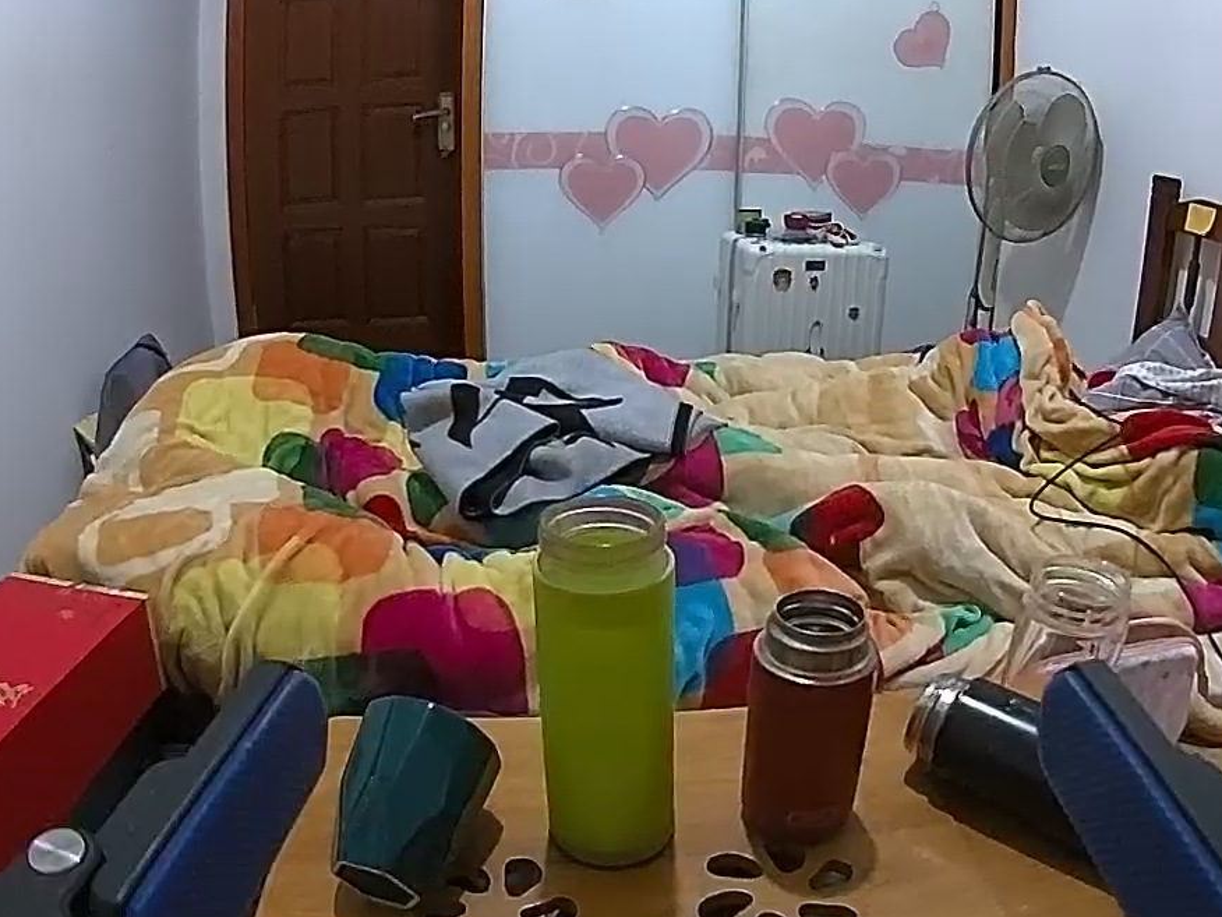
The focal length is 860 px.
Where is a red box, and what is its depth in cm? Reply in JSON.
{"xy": [43, 722], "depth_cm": 42.9}
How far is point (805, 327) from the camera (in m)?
2.017
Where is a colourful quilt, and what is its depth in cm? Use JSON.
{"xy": [261, 496], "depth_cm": 75.8}
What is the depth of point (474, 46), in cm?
207.5
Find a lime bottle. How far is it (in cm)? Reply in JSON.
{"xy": [601, 553], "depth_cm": 34.7}
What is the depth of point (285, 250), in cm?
275.0
